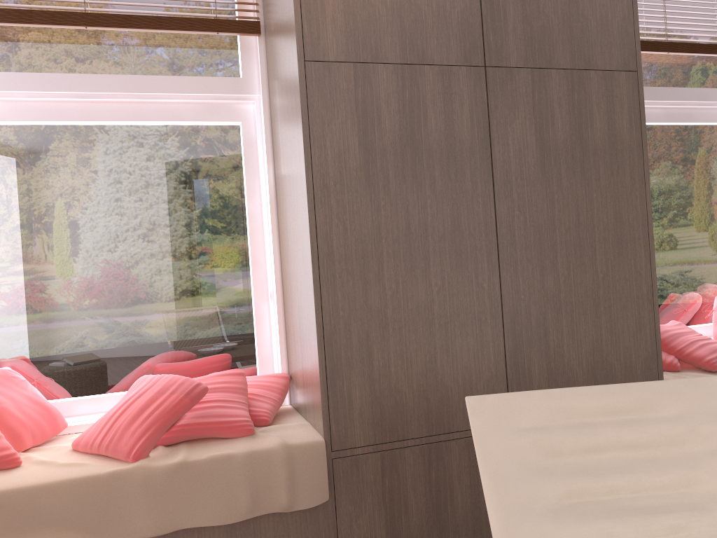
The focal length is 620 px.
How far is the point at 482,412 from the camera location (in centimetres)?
148

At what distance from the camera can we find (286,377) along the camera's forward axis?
2.58 m

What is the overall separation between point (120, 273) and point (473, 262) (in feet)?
4.74

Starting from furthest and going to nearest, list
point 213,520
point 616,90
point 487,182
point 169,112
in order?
point 169,112 → point 616,90 → point 487,182 → point 213,520

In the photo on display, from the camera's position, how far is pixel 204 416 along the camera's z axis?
6.99 ft

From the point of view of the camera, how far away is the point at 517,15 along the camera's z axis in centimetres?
233

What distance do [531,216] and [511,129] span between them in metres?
0.33

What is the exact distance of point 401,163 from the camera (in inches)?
85.9

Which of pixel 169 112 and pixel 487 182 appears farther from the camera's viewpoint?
pixel 169 112

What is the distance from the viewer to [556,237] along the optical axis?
7.74 feet

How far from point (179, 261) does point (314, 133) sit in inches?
36.7

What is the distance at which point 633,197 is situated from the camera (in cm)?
247

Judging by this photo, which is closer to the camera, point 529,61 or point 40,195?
point 529,61

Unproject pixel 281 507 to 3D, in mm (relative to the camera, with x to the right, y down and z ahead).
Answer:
(-248, 770, 2005)

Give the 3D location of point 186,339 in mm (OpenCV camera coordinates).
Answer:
(-735, 301, 2654)

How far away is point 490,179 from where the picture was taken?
2283mm

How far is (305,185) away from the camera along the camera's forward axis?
2.09 meters

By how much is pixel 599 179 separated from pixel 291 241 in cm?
122

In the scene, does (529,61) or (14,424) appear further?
(529,61)

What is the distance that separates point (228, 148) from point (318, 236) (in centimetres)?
87

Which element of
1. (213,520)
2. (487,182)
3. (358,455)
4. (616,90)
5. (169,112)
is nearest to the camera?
(213,520)

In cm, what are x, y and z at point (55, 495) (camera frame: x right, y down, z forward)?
(-89, 66, 182)

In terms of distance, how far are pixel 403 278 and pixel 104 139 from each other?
4.58ft
